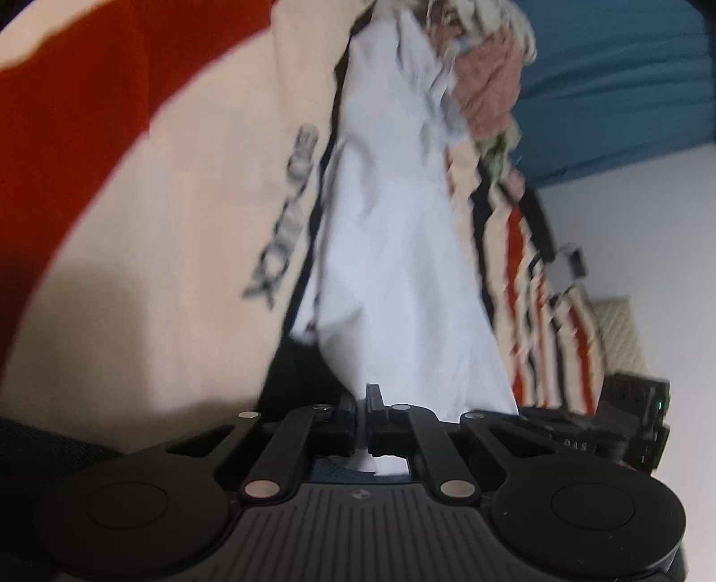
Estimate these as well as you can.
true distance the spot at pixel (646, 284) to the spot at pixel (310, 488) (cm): 196
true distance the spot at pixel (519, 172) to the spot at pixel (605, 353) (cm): 130
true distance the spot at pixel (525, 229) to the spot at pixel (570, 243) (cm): 114
